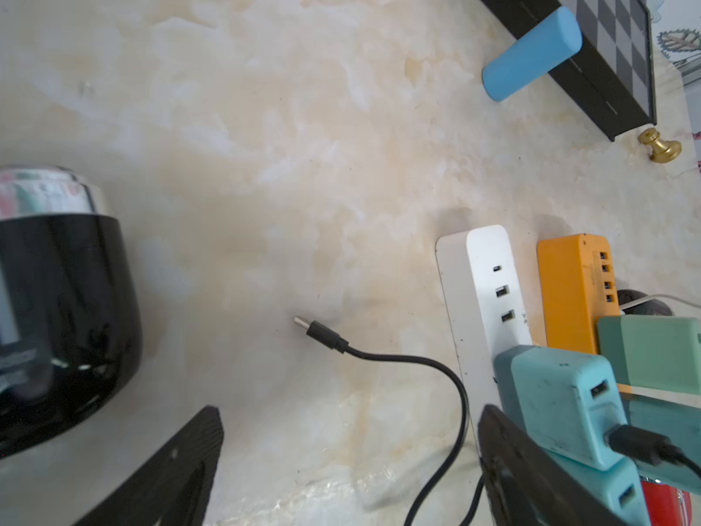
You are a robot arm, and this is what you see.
From this vantage point, how far off is the spot at (514, 255)?
approx. 22.6 cm

From this vantage point, how far off is the spot at (646, 155)?
approx. 39.0 cm

From this vantage point, how far off is the spot at (387, 283)?
approx. 16.6 cm

From this vantage point, how far off is the spot at (606, 67)?
approx. 26.9 cm

